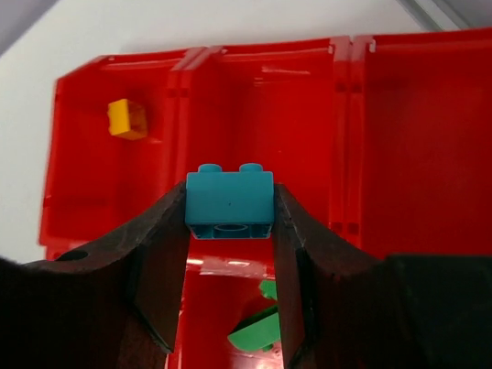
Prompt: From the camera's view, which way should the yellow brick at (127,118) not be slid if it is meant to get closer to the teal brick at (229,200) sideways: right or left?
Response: Left.

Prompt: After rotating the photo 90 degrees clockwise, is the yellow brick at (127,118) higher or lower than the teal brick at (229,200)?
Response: Higher.

